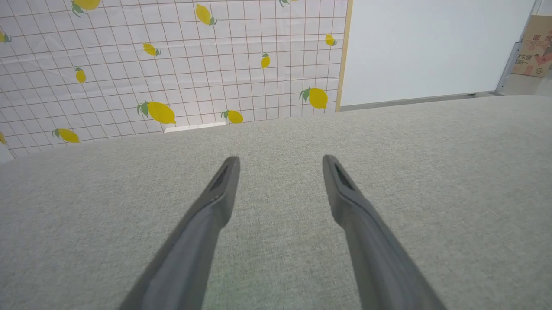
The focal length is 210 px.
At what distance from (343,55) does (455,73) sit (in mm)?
805

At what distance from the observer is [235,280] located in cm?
12.3

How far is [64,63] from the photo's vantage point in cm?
61.0

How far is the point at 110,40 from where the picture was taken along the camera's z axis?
0.606 m

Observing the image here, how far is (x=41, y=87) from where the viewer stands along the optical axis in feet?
2.071

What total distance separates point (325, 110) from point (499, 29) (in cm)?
108.0

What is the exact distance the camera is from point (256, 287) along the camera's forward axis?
0.392 feet

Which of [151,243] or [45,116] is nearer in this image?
[151,243]

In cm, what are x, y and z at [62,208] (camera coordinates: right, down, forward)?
(-18.6, 4.7, 17.7)

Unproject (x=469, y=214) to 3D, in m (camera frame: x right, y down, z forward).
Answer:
(0.142, 0.044, 0.151)

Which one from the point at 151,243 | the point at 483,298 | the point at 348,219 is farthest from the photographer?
the point at 151,243

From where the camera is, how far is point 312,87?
0.817 meters

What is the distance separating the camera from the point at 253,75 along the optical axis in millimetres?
749

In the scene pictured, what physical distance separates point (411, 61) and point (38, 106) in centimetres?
153.1

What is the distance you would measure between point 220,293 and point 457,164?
22.8 centimetres

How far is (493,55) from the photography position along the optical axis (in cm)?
109.7

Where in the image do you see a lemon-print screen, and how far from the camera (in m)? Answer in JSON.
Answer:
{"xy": [172, 64], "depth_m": 0.677}

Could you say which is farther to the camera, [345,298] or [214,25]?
[214,25]
